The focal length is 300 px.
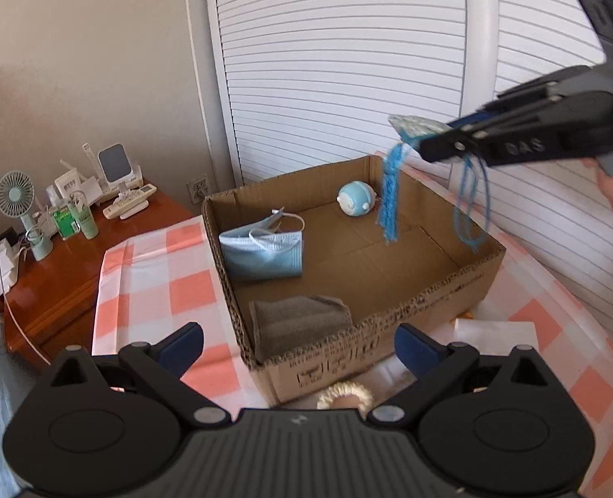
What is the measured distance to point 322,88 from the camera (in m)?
0.62

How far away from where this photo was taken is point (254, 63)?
707 millimetres

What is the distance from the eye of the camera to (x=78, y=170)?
0.67 meters

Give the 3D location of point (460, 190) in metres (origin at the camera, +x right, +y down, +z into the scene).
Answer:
(0.269, -0.102, 0.476)

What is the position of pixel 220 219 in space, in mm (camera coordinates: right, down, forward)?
(-111, -38, 381)

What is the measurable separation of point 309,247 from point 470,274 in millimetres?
191

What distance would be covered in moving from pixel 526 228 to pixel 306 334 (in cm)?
42.3

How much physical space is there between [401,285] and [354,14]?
0.51 metres

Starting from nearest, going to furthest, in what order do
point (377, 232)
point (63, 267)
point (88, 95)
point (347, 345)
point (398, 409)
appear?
1. point (398, 409)
2. point (347, 345)
3. point (377, 232)
4. point (63, 267)
5. point (88, 95)

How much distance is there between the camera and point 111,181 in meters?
0.56

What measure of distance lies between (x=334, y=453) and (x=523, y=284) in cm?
36.9

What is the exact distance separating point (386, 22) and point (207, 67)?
61.7cm

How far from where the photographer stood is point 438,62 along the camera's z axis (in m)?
0.41

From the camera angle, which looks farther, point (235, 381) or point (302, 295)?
point (302, 295)

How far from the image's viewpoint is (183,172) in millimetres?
943

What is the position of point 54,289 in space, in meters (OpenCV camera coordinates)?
(-0.476, 0.075, 0.423)

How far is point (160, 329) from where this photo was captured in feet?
0.97

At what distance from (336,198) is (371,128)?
24.9 cm

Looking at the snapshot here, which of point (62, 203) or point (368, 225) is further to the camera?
point (62, 203)

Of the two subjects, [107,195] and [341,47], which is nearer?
[341,47]

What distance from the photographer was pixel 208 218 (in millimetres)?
323

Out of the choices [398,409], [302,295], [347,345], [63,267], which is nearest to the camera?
[398,409]

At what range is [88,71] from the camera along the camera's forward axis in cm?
55.3
